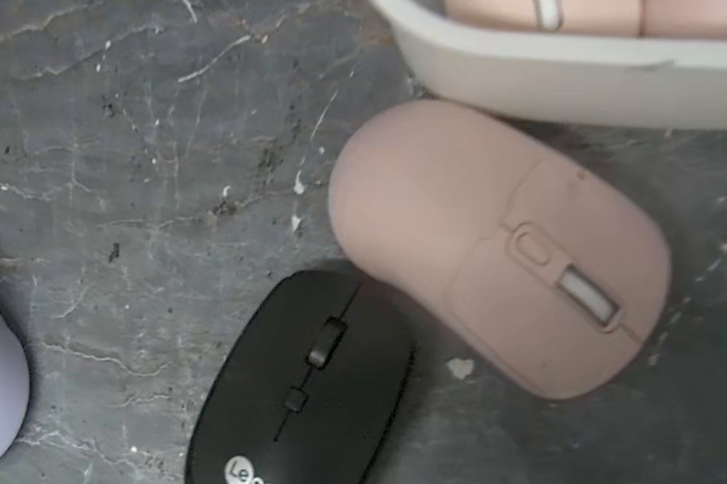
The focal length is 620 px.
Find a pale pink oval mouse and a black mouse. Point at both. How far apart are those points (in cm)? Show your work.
Pale pink oval mouse: at (468, 216), depth ≈ 17.7 cm
Black mouse: at (301, 401), depth ≈ 18.9 cm
Offset across the image ≈ 6.9 cm
Depth offset = 18.9 − 17.7 = 1.2 cm
Total distance = √(offset across the image² + depth offset²) = √(6.9² + 1.2²) = 7.0 cm
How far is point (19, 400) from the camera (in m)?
0.237
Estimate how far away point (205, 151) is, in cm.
23.9
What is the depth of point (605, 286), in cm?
17.2
